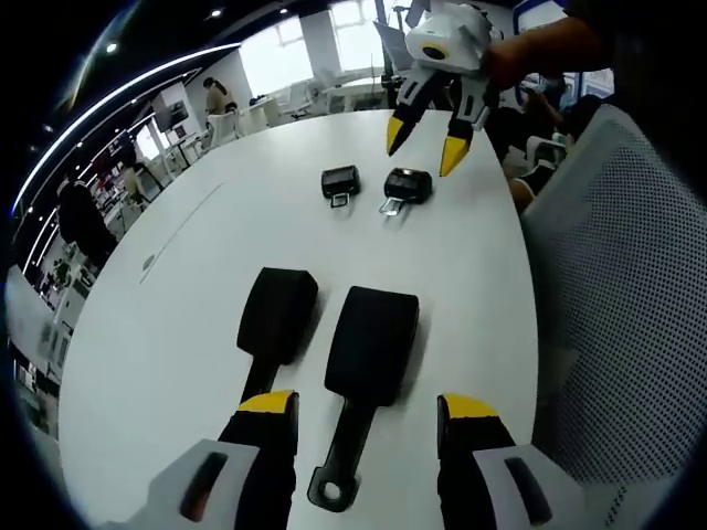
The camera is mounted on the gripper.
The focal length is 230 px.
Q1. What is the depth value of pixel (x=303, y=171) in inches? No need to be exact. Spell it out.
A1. fourteen inches

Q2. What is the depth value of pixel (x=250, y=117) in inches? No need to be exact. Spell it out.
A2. ninety inches

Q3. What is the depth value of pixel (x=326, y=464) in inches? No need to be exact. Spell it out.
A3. five inches

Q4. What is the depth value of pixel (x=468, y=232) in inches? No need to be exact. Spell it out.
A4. nine inches

